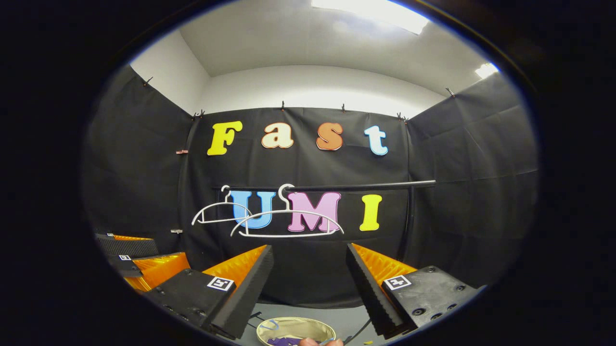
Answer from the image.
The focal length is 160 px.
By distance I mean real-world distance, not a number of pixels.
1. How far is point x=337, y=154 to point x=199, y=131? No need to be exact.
about 1.14 m
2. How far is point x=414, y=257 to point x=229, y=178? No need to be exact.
about 1.52 m
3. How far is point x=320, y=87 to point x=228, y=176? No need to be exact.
about 1.30 m
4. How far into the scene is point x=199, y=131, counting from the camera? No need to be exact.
about 1.00 m
